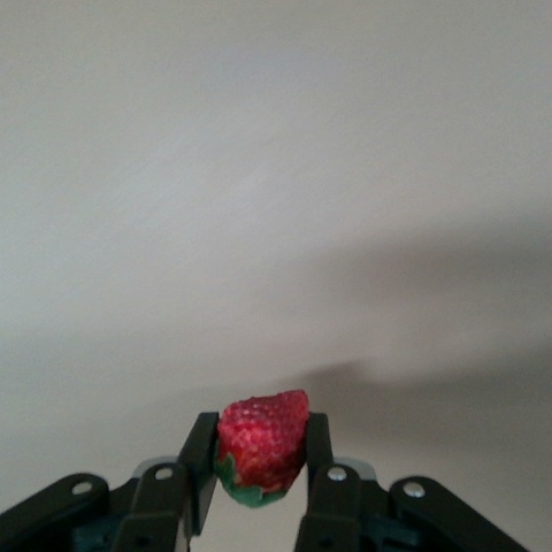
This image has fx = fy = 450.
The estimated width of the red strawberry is 1.1 in.
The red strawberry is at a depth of 5.0 in.
